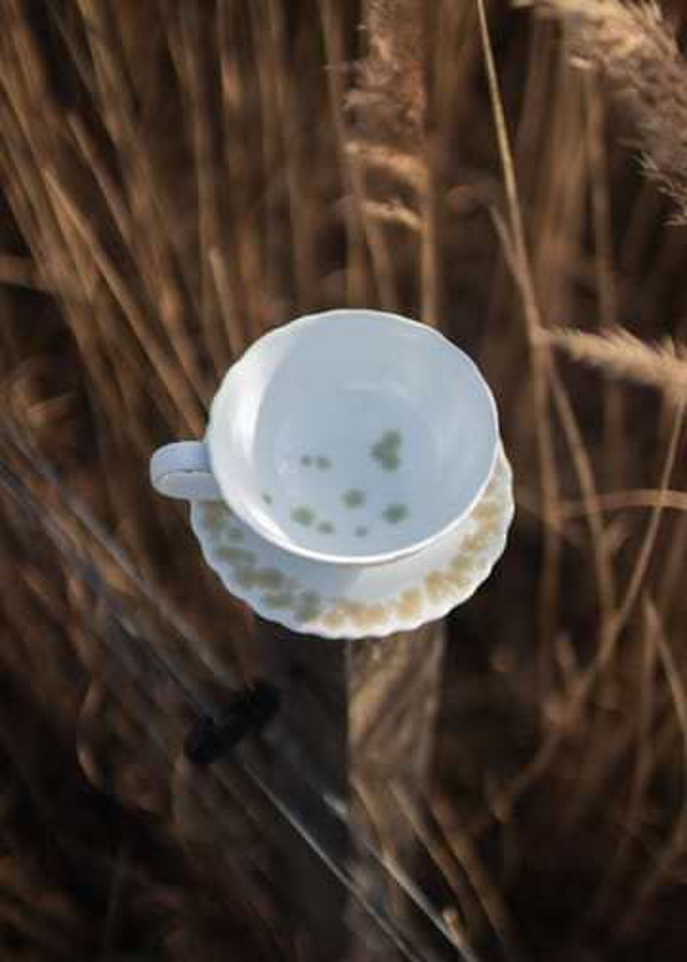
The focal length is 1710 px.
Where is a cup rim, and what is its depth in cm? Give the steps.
Pixel: (289, 541)
Opposite edges: (212, 415), (491, 468)
Size in the image = √((491 - 212)² + (468 - 415)²) = 284 px
True size ≈ 10.4 cm
Depth = focal length × true size / size in the image = 1710 × 10.4 / 284 = 62.6 cm
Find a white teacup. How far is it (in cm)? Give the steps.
Pixel: (342, 439)
Opposite edges: (151, 462), (495, 417)
Size in the image = √((495 - 151)² + (462 - 417)²) = 347 px
True size ≈ 12.8 cm
Depth = focal length × true size / size in the image = 1710 × 12.8 / 347 = 63.1 cm
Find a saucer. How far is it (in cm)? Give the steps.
Pixel: (367, 583)
Opposite edges: (222, 579), (500, 552)
Size in the image = √((500 - 222)² + (579 - 552)²) = 279 px
True size ≈ 9.8 cm
Depth = focal length × true size / size in the image = 1710 × 9.8 / 279 = 60.1 cm
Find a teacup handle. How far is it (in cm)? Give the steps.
Pixel: (184, 472)
Opposite edges: (153, 455), (222, 497)
Size in the image = √((222 - 153)² + (497 - 455)²) = 81 px
True size ≈ 2.8 cm
Depth = focal length × true size / size in the image = 1710 × 2.8 / 81 = 59.1 cm
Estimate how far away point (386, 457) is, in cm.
64.4
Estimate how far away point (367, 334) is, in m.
0.633
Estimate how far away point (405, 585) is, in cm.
59.4
